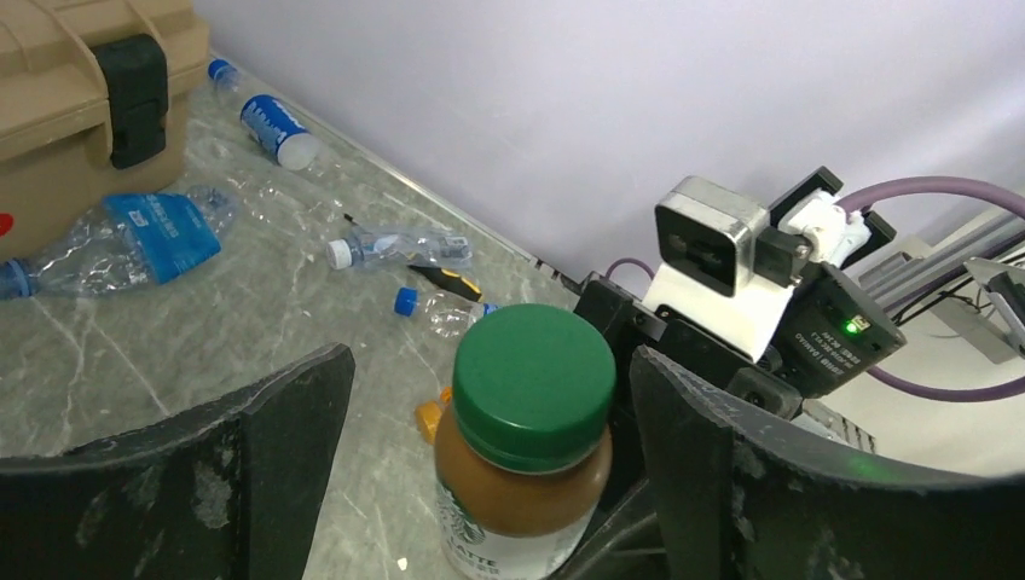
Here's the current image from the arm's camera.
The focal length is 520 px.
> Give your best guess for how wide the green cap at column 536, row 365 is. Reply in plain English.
The green cap at column 536, row 365 is approximately 3.6 cm in width.
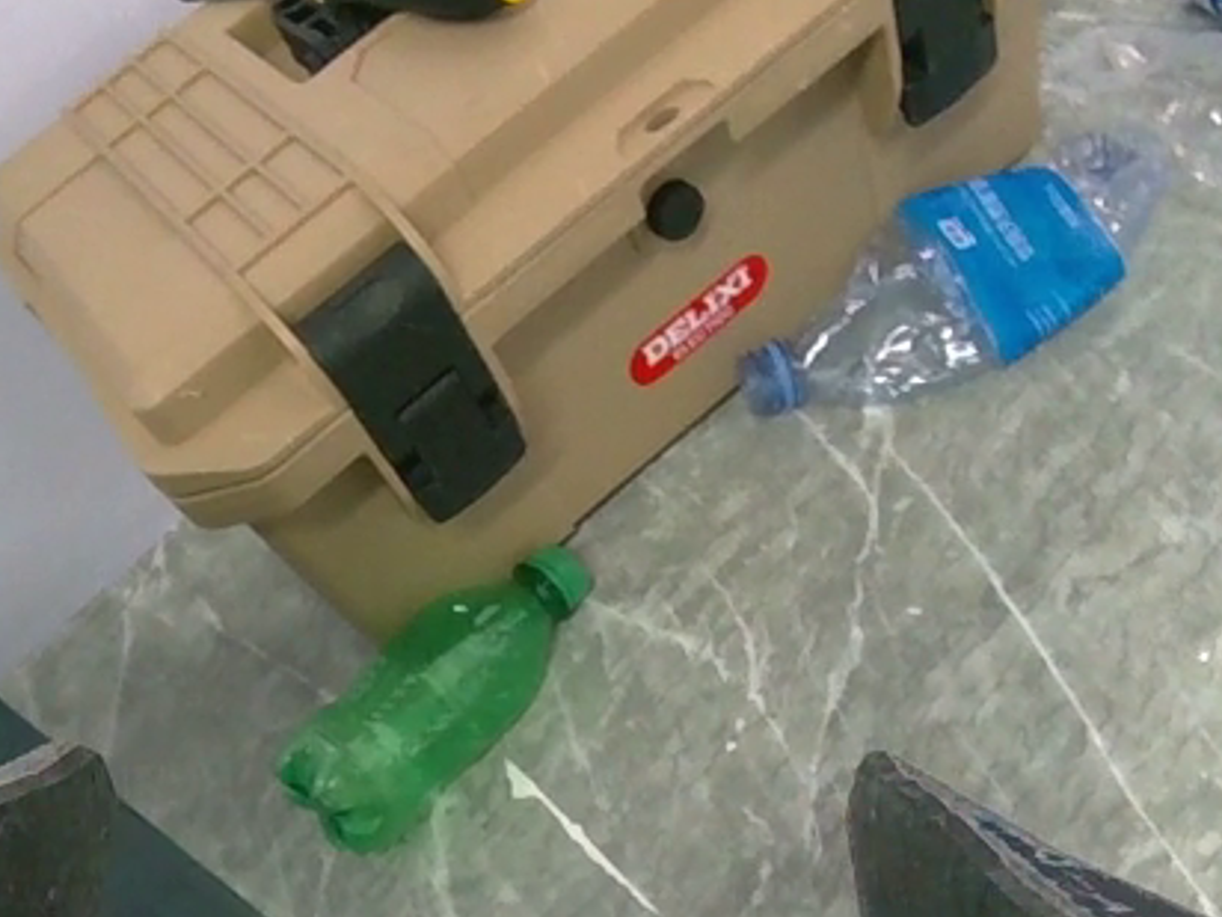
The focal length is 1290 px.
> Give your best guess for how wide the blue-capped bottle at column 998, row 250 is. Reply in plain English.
The blue-capped bottle at column 998, row 250 is approximately 8.8 cm in width.
